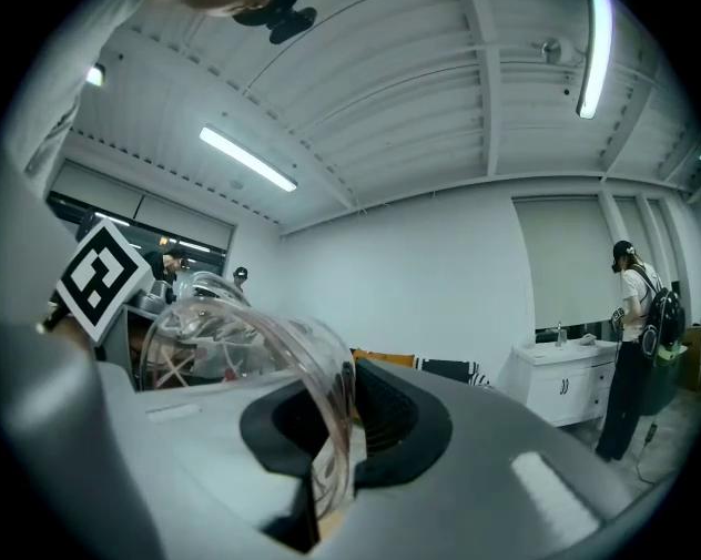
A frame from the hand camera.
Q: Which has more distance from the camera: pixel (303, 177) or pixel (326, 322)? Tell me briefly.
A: Pixel (326, 322), by depth.
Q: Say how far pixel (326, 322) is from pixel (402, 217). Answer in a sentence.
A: They're about 1.87 m apart.
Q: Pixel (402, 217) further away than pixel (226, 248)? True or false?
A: False.
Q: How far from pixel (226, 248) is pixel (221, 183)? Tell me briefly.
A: Roughly 1.25 m.
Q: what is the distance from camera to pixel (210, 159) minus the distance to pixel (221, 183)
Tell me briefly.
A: Close to -0.51 m.
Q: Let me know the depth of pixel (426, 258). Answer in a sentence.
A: It's roughly 1.87 m from the lens.
